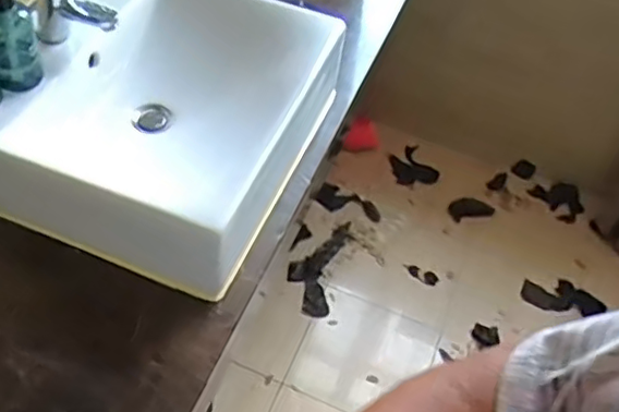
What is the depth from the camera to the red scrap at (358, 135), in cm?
184.7
